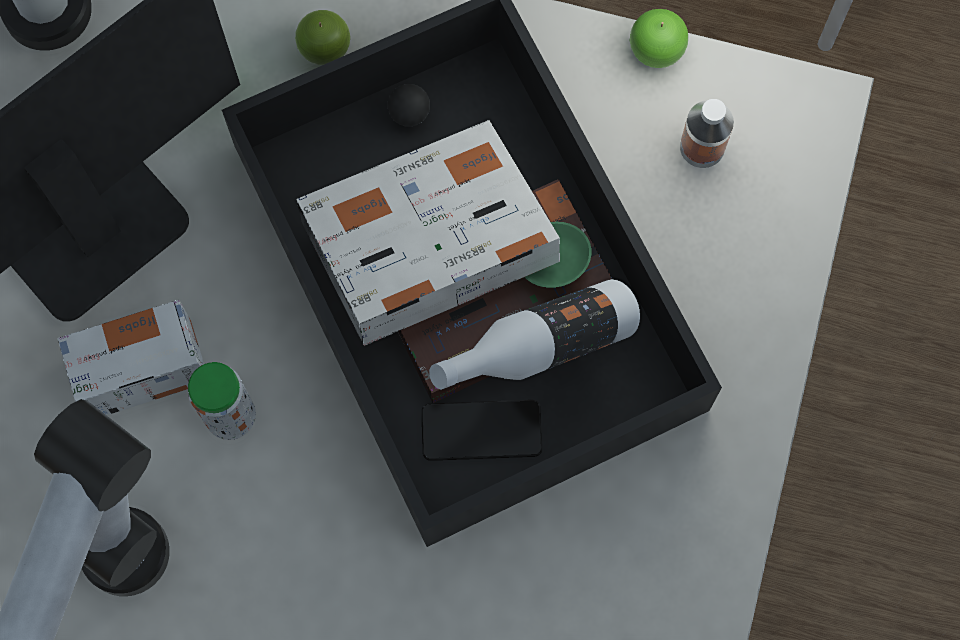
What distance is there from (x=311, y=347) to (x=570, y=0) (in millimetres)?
1242

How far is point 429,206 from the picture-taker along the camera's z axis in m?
2.17

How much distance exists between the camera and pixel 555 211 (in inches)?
87.72

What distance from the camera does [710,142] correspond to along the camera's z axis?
2219 millimetres

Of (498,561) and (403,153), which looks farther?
(403,153)

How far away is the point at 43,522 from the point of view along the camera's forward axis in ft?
5.84

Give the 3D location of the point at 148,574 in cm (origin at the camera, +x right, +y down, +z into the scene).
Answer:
(-40.6, 31.1, 211.2)

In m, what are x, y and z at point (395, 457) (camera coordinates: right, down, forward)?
(-0.101, 0.165, 2.067)

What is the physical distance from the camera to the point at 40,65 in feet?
7.70

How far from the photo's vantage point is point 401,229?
2151mm

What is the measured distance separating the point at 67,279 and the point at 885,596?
4.860 feet

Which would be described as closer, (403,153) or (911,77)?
(403,153)

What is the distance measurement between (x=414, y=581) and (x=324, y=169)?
561mm

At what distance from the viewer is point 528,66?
2.25m

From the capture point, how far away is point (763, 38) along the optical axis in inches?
126.16

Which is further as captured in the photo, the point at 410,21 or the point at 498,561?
the point at 410,21

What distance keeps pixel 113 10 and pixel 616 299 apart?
0.82 m
